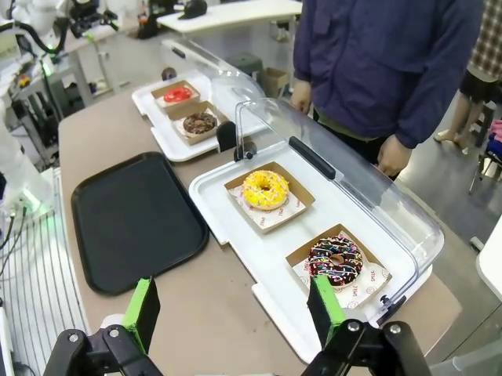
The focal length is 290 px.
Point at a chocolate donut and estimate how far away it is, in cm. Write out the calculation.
Position in the image: (199, 123)
Edge pixels: (184, 128), (214, 118)
Size in pixels = √((214 − 184)² + (128 − 118)²) = 32 px
Actual size ≈ 8.8 cm
Depth = focal length × actual size / size in pixels = 290 × 8.8 / 32 = 79.8 cm
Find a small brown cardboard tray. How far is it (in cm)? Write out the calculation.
Position in the image: (265, 221)
Edge pixels: (241, 211), (296, 180)
Size in pixels = √((296 − 241)² + (211 − 180)²) = 63 px
Actual size ≈ 12.9 cm
Depth = focal length × actual size / size in pixels = 290 × 12.9 / 63 = 59.4 cm
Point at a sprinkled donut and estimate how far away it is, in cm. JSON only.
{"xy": [340, 248], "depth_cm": 46.5}
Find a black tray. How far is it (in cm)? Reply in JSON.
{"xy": [140, 226], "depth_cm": 58.1}
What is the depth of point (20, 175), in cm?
58.2
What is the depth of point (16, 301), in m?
0.50
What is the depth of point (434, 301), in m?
0.42
